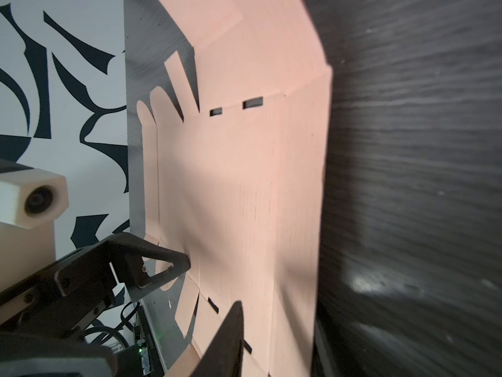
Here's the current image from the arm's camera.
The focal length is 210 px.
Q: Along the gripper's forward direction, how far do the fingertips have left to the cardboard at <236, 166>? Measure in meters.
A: Still 0.053 meters.
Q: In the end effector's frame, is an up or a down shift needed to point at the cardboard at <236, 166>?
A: The gripper should go up.
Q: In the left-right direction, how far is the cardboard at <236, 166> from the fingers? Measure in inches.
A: For the cardboard at <236, 166>: 0.9 inches left.
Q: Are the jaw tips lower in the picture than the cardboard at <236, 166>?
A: Yes.
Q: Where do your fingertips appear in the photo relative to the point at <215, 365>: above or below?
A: In the photo, the fingertips are above the point at <215, 365>.
